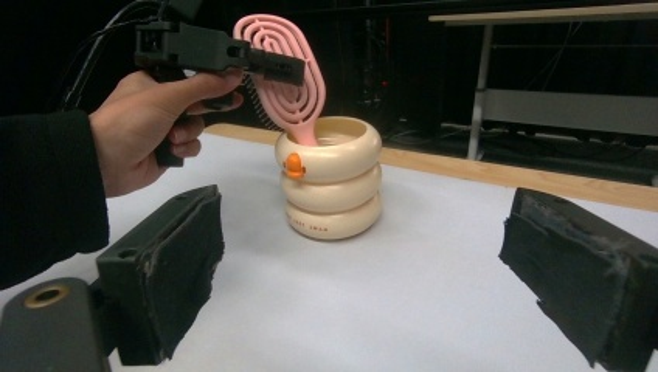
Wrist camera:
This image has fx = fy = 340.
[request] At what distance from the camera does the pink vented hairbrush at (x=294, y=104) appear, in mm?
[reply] Its depth is about 313 mm.
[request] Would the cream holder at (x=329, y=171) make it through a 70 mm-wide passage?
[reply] no
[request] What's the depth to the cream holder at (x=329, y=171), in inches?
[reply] Maybe 11.4 in.
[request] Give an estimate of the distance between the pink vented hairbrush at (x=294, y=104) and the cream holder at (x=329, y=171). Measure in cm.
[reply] Roughly 7.4 cm in a straight line.
